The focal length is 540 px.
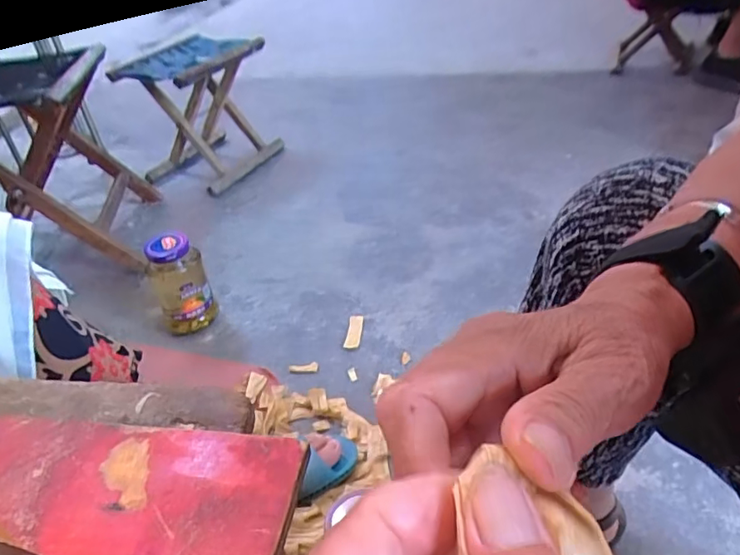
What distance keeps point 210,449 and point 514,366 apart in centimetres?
14.9

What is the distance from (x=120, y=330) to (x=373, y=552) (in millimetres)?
1036

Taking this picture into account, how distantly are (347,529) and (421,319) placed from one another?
0.862 metres

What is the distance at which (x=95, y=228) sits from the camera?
1.082 metres

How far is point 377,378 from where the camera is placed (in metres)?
0.862

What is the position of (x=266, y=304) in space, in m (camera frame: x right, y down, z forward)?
(-0.199, 0.052, 1.044)

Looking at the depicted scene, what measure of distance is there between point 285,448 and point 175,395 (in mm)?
80

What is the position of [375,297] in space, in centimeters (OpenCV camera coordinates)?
(1.0, 3.9, 103.0)

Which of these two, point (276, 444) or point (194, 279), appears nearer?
point (276, 444)

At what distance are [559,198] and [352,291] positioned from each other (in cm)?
57.9

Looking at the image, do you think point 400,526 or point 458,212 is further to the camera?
point 458,212

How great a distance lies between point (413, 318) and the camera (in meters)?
0.970

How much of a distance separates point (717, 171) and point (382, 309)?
740 millimetres

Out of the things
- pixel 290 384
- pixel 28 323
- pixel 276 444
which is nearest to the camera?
pixel 276 444

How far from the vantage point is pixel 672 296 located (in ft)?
0.712

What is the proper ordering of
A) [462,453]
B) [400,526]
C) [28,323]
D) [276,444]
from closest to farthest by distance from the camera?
[400,526]
[462,453]
[276,444]
[28,323]

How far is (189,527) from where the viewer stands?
217 millimetres

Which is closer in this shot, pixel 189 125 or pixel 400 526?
pixel 400 526

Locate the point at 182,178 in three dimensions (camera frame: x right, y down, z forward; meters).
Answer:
(-0.509, -0.270, 1.475)

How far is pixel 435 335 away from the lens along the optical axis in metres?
0.932

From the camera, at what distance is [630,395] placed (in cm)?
16.1

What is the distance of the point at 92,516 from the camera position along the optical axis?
0.224 meters

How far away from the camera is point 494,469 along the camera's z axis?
0.119m
